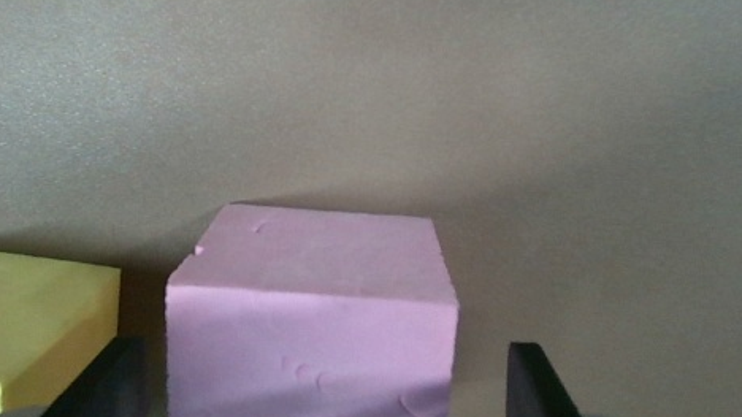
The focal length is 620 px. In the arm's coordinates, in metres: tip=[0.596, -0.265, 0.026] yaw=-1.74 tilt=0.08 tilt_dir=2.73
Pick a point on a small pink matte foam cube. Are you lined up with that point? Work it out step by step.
Small pink matte foam cube: pixel (314, 317)
Where the gripper would land: (327, 373)
Error right in the picture ≈ 0.000 m
Error up in the picture ≈ 0.028 m
Picture right, in the arm's axes = (cos(yaw), sin(yaw)) = (cos(-1.74), sin(-1.74)) = (-0.168, -0.986)
Picture up, in the arm's axes = (-sin(yaw), cos(yaw)) = (0.986, -0.168)
Move = error right × picture right + error up × picture up = 0.000 × (-0.168, -0.986) + 0.028 × (0.986, -0.168) = (0.028, -0.005) m
Goal = tip + move = (0.596, -0.265) + (0.028, -0.005) = (0.624, -0.270) m
Length of the move = √(0.028² + (-0.005)²) = 0.028 m
Lined up (within 0.02 m)? 0.028 ≥ 0.02, so no
